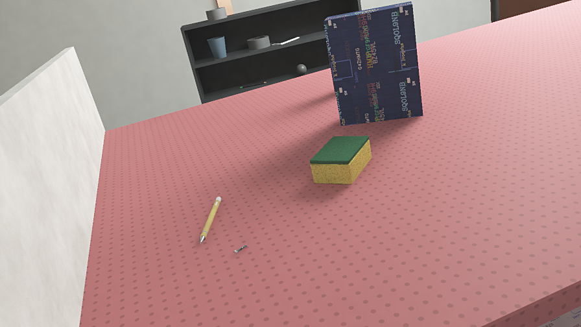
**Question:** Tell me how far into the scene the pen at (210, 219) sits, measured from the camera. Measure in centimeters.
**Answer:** 66.2

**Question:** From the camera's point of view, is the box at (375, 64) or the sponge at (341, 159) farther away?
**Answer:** box

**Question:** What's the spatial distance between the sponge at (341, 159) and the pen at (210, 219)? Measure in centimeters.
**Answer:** 20.9

